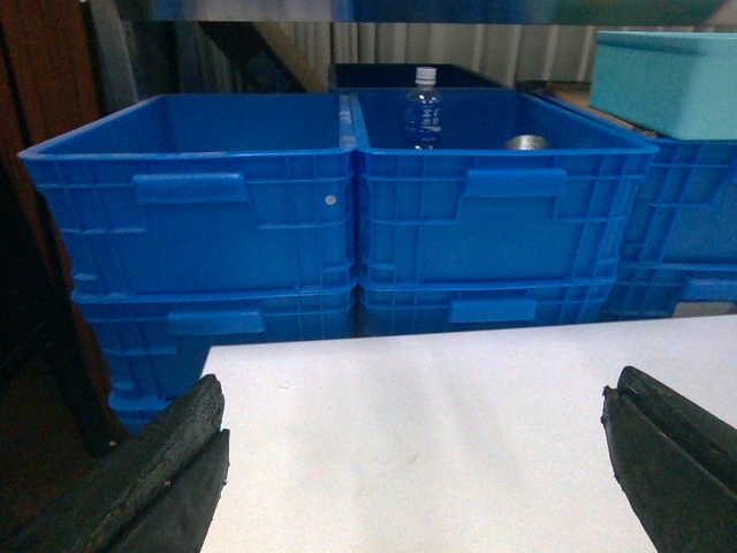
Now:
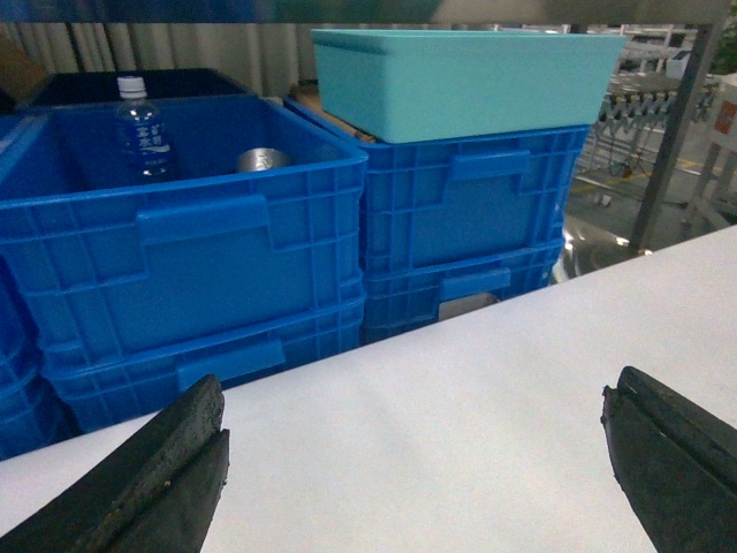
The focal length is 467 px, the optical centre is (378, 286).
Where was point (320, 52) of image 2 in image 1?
[604, 52]
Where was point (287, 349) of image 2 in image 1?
[537, 309]
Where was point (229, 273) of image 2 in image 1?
[514, 232]
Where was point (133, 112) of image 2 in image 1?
[421, 96]
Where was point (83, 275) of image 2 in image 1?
[413, 213]
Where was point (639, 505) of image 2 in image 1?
on the gripper
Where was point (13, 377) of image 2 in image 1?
[347, 280]
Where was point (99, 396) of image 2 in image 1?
[391, 312]
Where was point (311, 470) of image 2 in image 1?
[566, 406]
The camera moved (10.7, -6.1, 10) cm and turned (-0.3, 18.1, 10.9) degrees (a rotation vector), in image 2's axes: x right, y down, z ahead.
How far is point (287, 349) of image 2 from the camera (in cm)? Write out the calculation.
In image 1: (537, 309)
Lens distortion: small
With the camera's turn undone = (537, 309) rotated by (0.3, -18.1, -10.9) degrees = (386, 290)
Parallax in x = 386 − 287 = 99 px
Pixels from centre = 386 − 378 = 8 px
Depth = (focal length × move right − pixels from centre × move ahead) ÷ parallax = (467 × 10.7 − 8 × 10) ÷ 99 = (4996.9 − 80) ÷ 99 = 4916.9 ÷ 99 = 49.7 cm
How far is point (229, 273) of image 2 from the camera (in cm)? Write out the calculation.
In image 1: (514, 232)
Lens distortion: small
With the camera's turn undone = (514, 232) rotated by (0.3, -18.1, -10.9) degrees = (351, 221)
Parallax in x = 351 − 229 = 122 px
Pixels from centre = 351 − 378 = -27 px
Depth = (focal length × move right − pixels from centre × move ahead) ÷ parallax = (467 × 10.7 − (-27) × 10) ÷ 122 = (4996.9 − (-270)) ÷ 122 = 5266.9 ÷ 122 = 43.2 cm
